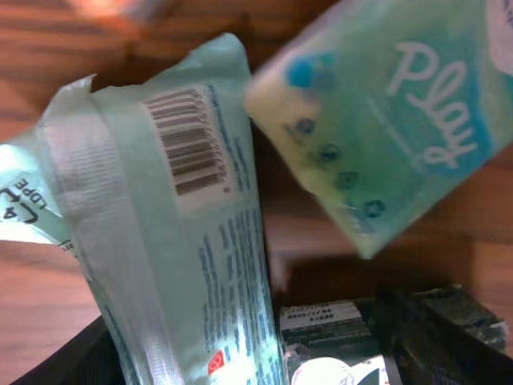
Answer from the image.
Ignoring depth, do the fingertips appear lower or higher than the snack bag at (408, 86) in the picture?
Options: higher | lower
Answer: lower
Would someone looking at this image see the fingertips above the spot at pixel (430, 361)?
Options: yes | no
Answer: yes
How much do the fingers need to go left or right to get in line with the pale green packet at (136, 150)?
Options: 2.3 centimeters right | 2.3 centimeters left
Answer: 2.3 centimeters left
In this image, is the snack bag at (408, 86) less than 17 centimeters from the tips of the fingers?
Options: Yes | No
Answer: Yes
